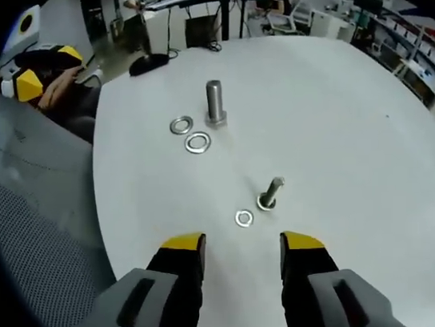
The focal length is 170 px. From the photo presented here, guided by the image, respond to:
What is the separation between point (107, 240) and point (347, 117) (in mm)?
431

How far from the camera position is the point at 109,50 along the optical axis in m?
3.073

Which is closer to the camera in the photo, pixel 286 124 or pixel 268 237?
pixel 268 237

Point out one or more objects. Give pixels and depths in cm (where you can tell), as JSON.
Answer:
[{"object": "grey mesh chair", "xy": [33, 207]}, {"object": "large stud", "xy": [214, 102], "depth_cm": 20.5}, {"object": "small washer", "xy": [244, 219], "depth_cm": 17.1}]

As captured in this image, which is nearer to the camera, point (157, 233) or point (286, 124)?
point (157, 233)

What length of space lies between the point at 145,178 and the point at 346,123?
335 millimetres

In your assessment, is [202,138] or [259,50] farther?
[259,50]

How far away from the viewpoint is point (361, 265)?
0.119 metres

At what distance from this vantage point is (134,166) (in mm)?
216

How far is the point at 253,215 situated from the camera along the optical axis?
17.2cm

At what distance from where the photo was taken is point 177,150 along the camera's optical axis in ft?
0.736

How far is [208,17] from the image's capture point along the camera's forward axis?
4.786 ft

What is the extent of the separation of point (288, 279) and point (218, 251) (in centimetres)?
10.5

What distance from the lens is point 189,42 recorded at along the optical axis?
175.9cm

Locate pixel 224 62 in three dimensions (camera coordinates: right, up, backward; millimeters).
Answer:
(11, 241, -354)

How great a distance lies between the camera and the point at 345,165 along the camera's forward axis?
19.2 centimetres

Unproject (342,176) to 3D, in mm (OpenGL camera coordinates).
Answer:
(168, -19, -184)

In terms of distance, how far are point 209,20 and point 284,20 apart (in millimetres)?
1009
